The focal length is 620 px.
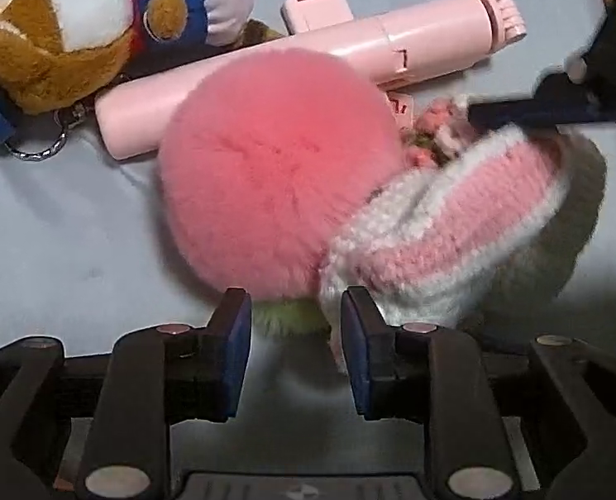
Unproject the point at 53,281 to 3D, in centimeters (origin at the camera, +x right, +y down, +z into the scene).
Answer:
(-9.1, 1.3, 20.9)

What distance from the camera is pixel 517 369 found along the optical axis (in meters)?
0.095

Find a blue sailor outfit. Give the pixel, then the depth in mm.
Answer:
(100, 26), 180 mm

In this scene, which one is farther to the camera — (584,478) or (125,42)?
(125,42)

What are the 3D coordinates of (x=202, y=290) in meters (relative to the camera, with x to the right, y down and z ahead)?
(-0.038, 0.015, 0.222)

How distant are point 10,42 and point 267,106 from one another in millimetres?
84

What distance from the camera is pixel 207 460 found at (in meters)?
0.209

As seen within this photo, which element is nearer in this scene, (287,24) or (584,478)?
(584,478)

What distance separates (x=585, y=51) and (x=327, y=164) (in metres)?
0.080

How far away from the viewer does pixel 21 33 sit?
0.552ft

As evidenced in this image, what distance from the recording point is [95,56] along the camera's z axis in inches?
7.22

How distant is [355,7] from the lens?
266 mm

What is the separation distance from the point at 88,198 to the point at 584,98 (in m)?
0.173

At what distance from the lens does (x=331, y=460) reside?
0.721ft

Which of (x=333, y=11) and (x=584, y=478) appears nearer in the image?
(x=584, y=478)

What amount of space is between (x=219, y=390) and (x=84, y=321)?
128 millimetres

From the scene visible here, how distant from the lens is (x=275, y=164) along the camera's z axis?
0.168m

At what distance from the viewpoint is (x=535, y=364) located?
3.63 inches

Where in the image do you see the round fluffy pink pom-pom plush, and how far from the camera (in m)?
(278, 175), 0.168 m
